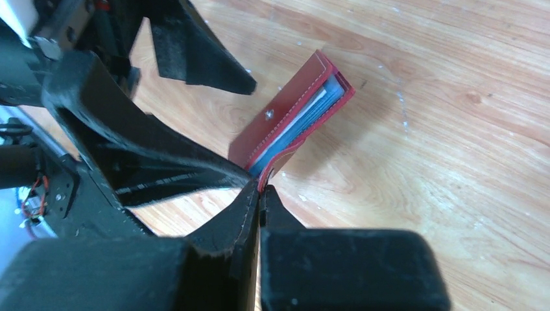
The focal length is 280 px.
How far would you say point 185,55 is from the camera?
7.79 inches

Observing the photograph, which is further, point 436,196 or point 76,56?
point 436,196

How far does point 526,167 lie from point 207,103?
0.829ft

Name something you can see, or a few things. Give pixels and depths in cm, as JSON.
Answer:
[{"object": "card holder", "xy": [285, 113], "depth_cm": 16.9}, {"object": "credit cards", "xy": [312, 109], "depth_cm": 16.3}]

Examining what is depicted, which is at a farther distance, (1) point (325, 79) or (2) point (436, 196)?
(2) point (436, 196)

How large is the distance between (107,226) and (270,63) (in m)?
0.298

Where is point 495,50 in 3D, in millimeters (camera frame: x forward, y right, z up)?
(173, 141, 65)

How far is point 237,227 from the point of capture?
0.280 feet

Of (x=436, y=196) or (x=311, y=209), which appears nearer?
(x=436, y=196)

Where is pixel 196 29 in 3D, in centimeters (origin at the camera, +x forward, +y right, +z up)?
(18.1, -4.9, 8.1)

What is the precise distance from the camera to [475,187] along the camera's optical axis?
18.2 cm

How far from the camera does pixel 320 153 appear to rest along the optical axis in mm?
228

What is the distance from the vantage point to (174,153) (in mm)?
135

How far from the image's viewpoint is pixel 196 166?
0.494 feet

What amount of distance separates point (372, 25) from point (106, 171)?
7.83 inches

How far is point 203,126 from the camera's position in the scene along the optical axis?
0.922 ft

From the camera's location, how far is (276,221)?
3.57 inches

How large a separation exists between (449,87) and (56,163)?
479 millimetres
